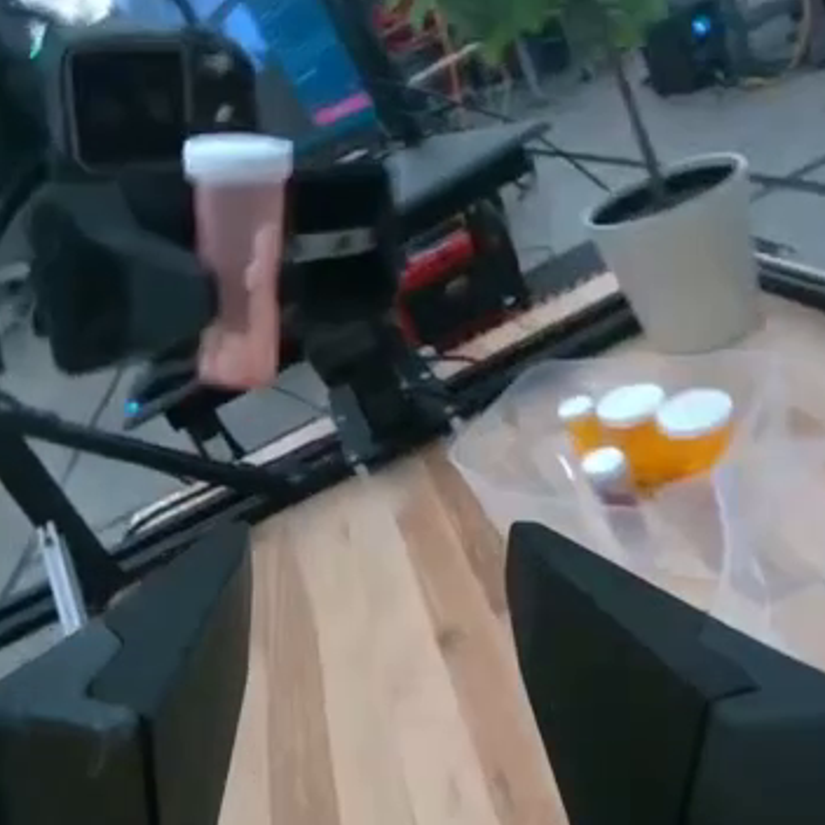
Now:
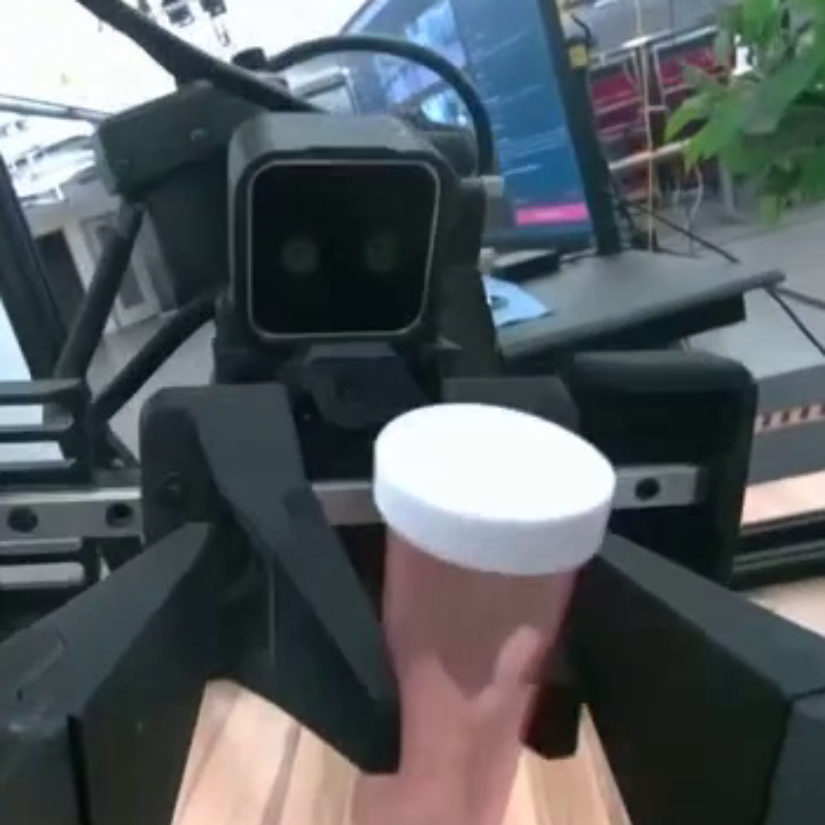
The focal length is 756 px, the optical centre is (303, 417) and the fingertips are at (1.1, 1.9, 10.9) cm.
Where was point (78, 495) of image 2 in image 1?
out of view
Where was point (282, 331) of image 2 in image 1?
[101, 163]
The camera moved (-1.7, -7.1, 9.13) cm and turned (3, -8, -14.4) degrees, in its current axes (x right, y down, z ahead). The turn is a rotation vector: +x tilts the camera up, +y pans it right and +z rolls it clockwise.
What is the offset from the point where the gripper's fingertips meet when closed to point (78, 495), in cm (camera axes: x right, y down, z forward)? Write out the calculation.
Same point in image 1: out of view, so can't triangulate
Depth ≈ 16.1 cm
Right of the camera = (x − centre x) × depth ÷ focal length = (78 − 303) × 16.1 ÷ 756 = -4.8 cm
Down from the camera = (y − centre y) × depth ÷ focal length = (495 − 417) × 16.1 ÷ 756 = 1.7 cm
From the fingertips = (right, down, depth) − fingertips = (-4.8, 1.7, 16.1) − (1.1, 1.9, 10.9) = (-5.9, -0.2, 5.2) cm
Between the fingers? no
